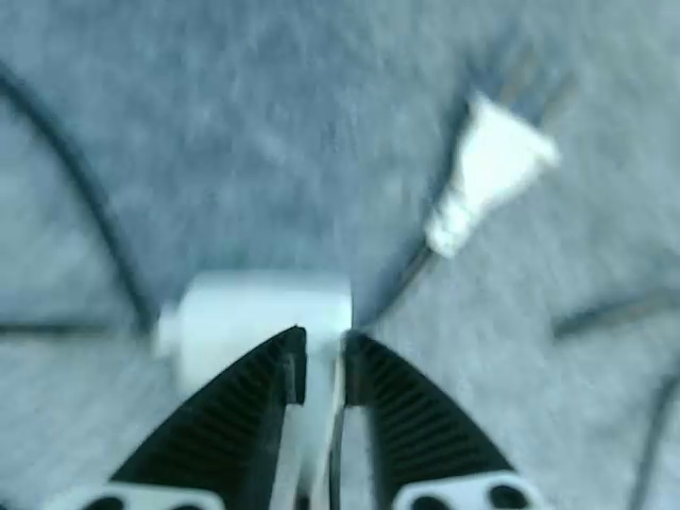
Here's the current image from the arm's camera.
I need to know which of the loose plug at column 494, row 164 and the white connector at column 256, row 320 is farther from the camera.
Answer: The white connector.
Tell me the distance between the camera and the point at column 46, row 233. In millimeters, please.
Answer: About 127 mm.
Find the depth of the point at column 285, row 354. In millimeters, please.
Answer: About 114 mm.
What distance separates the loose plug at column 494, row 164 from the white connector at column 256, row 320? In millimeters, please.
Answer: About 78 mm.
